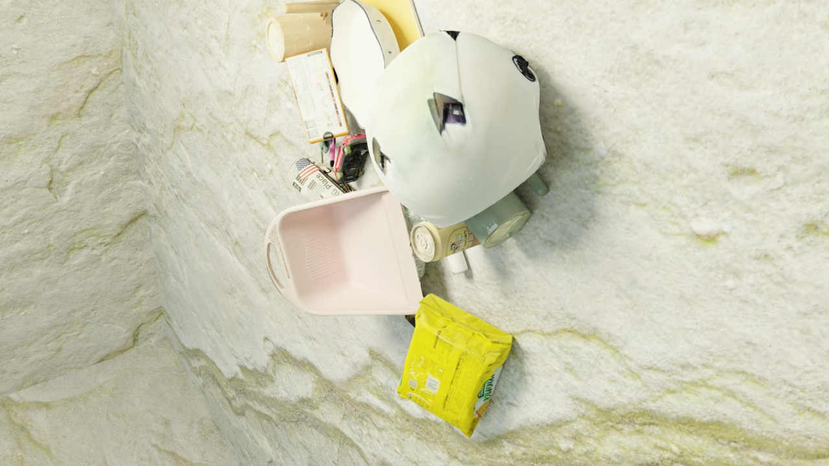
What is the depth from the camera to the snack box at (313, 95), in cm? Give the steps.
Edges: (304, 53), (329, 139)
Physical size across the view ≈ 15.8 cm
Size in the image = √((329 - 304)² + (139 - 53)²) = 90 px
Focal length ≈ 590 px
Distance from the camera = focal length · physical size / size in the image = 590 · 15.8 / 90 = 103.6 cm
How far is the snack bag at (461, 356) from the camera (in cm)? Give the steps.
Edges: (474, 316), (425, 409)
Physical size across the view ≈ 17.1 cm
Size in the image = √((474 - 425)² + (409 - 316)²) = 105 px
Distance from the camera = focal length · physical size / size in the image = 590 · 17.1 / 105 = 96.1 cm
